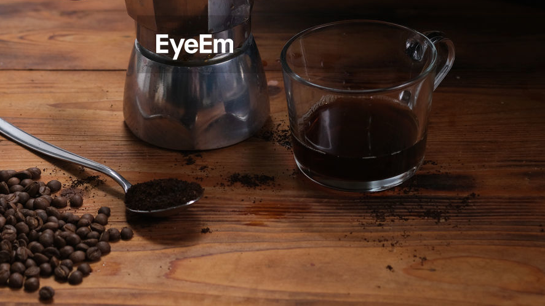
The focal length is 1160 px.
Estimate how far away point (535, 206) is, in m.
0.650
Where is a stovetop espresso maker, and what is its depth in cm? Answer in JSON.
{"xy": [181, 9], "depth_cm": 66.7}
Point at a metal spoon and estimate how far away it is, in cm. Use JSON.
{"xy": [77, 160], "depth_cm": 69.1}
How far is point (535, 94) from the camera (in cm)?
75.0
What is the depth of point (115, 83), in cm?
78.0
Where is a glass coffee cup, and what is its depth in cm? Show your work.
Pixel: (362, 101)
Endpoints: (331, 187), (389, 23)
Apparent size = sqrt((389 - 331)^2 + (187 - 23)^2) = 174 px
Actual size: about 10.0 cm
Depth = focal length * actual size / apparent size = 1160 * 10.0 / 174 = 66.7 cm
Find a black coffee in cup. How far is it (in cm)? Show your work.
Pixel: (358, 141)
Endpoints: (294, 142), (424, 137)
Apparent size = sqrt((424 - 294)^2 + (142 - 137)^2) = 130 px
Actual size: about 7.5 cm
Depth = focal length * actual size / apparent size = 1160 * 7.5 / 130 = 66.9 cm
